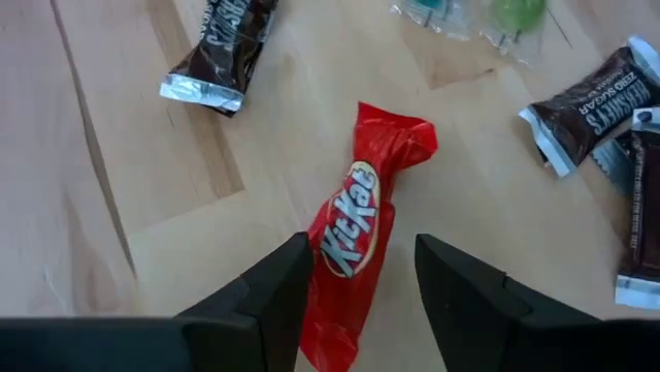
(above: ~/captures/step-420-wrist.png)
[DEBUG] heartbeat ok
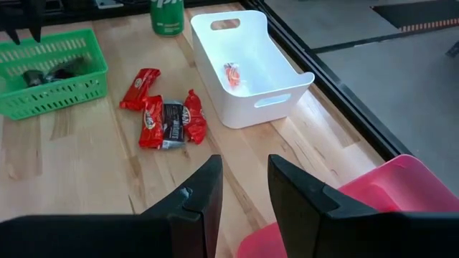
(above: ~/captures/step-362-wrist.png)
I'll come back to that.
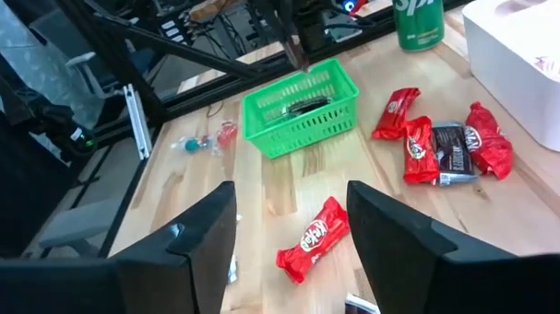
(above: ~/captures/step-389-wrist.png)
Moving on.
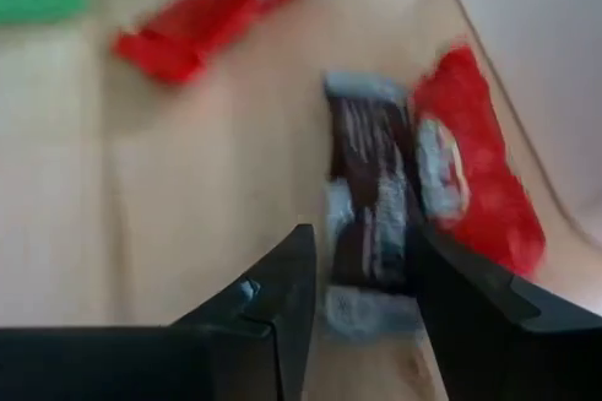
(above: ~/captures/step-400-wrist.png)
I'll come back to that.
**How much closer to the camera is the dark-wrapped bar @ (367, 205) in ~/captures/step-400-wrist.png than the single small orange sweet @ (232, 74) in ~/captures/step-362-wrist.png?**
289 mm

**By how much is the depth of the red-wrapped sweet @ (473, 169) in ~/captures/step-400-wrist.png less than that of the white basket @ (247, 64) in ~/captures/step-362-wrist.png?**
329 mm

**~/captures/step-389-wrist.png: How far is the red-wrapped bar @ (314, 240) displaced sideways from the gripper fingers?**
right: 30 mm

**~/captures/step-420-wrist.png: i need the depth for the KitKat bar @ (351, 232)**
roughly 97 mm

